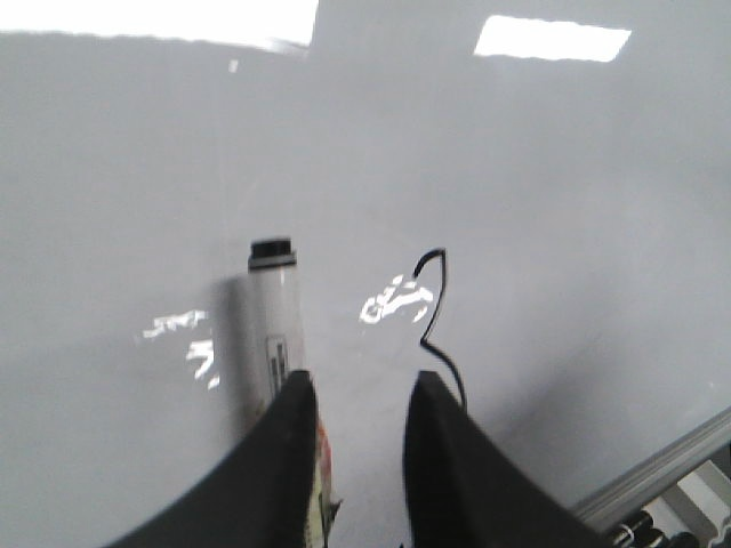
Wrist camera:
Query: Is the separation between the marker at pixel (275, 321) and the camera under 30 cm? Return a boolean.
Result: True
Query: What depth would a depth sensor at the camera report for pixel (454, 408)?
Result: 9.7 cm
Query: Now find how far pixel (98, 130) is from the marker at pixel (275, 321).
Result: 7.6 cm
